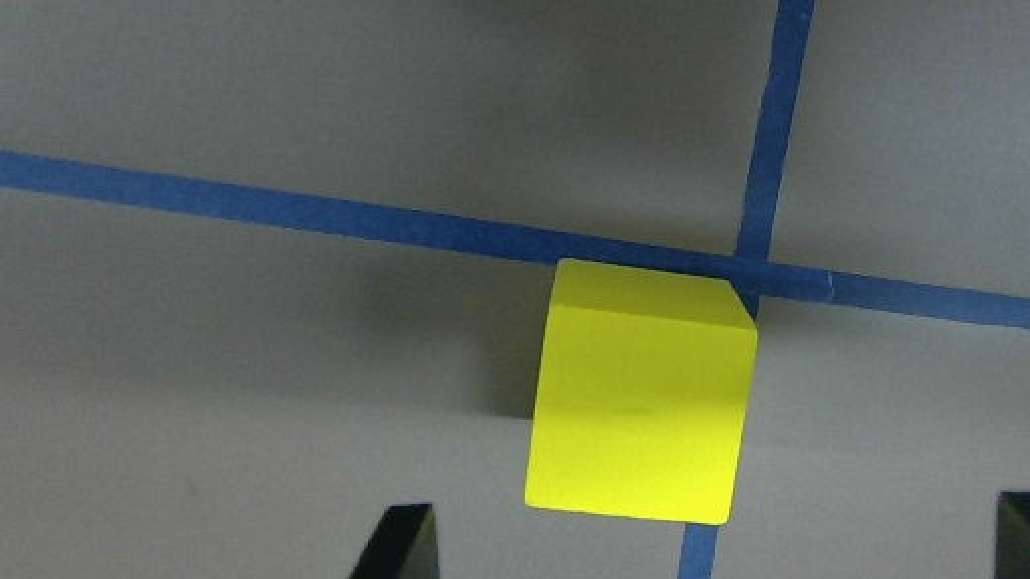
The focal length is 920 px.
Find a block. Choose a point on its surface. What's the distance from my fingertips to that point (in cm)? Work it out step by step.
Where the fingertips would meet: pixel (710, 519), depth ~ 16.0 cm
Block: pixel (648, 353), depth ~ 21.4 cm
Ahead = object depth - fingertip depth = 21.4 - 16.0 = 5.4 cm
Right of the fingertips ~ -1.0 cm
Down from the fingertips ~ -1.9 cm
Total distance = sqrt(ahead**2 + right**2 + down**2) = sqrt(5.4**2 + (-1.0)**2 + (-1.9)**2) = 5.8 cm
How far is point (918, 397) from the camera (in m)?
0.273
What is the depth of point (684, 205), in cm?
26.2
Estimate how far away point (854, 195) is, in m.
0.264
